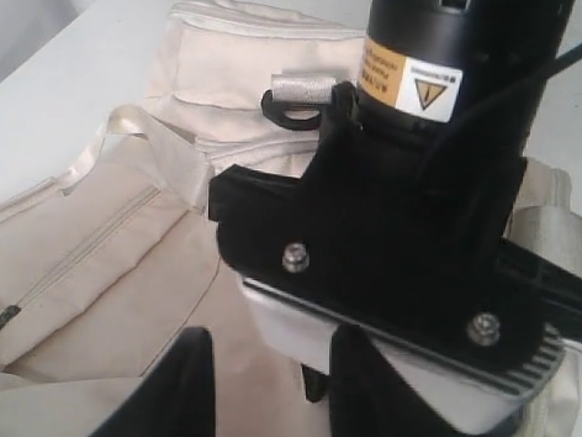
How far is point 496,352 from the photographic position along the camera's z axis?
13.1 centimetres

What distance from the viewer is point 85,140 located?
63.6 cm

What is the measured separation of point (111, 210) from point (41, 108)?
10.89 inches

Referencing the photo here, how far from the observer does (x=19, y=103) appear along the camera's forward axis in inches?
28.79

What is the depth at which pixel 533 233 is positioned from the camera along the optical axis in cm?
27.7

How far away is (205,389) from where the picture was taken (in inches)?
4.06

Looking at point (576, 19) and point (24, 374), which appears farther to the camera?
point (576, 19)

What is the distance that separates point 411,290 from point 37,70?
30.15 inches

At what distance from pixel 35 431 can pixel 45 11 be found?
694mm

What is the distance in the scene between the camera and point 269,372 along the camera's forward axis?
37.8cm

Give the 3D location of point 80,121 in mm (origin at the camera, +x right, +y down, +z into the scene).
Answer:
(-234, -108, 666)

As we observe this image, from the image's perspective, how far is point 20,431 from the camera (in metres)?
0.377

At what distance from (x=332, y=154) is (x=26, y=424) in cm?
30.9

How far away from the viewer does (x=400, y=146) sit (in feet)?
0.574

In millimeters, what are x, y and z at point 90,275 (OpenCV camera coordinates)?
(-154, 44, 460)

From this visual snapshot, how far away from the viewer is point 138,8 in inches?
33.90

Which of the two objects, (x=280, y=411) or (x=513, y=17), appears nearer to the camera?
(x=513, y=17)

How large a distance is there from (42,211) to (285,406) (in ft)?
0.983

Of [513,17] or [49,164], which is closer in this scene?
[513,17]

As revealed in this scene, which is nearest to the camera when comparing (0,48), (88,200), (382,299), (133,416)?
(133,416)

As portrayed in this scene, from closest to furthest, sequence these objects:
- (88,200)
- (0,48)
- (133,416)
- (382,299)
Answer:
1. (133,416)
2. (382,299)
3. (88,200)
4. (0,48)

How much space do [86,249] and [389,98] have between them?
0.362 metres

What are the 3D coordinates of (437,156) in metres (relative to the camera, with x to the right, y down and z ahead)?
(0.039, -0.017, 0.167)
